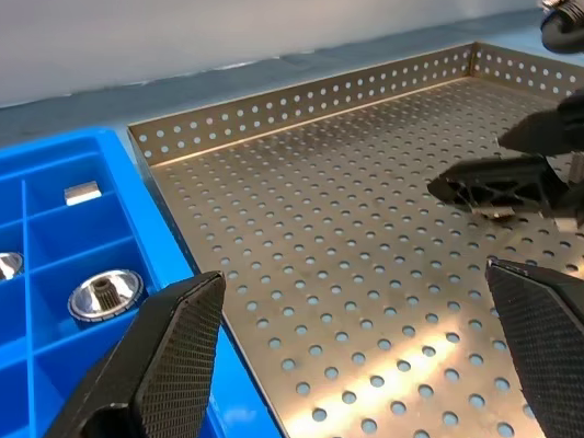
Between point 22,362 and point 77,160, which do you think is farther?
point 77,160

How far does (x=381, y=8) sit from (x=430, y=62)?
0.21 metres

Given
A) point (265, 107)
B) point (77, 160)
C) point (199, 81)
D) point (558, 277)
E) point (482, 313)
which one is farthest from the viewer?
point (199, 81)

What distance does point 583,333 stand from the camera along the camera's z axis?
67 mm

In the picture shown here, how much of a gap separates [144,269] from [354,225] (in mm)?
132

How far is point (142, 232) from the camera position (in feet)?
0.64

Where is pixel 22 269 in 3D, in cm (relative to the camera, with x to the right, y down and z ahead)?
(-13.8, 2.6, 22.8)

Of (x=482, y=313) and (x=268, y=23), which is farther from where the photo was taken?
(x=268, y=23)

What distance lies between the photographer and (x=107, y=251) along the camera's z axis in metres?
0.22

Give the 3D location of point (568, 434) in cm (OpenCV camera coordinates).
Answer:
(4.7, 3.7, 7.1)

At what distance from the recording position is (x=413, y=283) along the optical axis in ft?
0.78

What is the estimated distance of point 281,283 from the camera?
0.24 metres

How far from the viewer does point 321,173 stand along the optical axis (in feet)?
1.10

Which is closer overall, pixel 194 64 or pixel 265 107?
pixel 265 107

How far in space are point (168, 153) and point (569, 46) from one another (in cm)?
30.6

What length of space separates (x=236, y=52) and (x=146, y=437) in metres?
0.58

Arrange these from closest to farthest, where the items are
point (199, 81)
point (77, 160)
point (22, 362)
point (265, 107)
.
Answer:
point (22, 362) → point (77, 160) → point (265, 107) → point (199, 81)

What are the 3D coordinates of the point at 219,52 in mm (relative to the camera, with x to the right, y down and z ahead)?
(-94, -220, 574)

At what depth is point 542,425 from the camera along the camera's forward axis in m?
0.08

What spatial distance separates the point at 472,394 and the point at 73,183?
0.27 m

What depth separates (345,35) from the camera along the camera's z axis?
629 mm

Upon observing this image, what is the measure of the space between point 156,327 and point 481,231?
23.7 centimetres

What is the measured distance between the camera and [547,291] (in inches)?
3.05
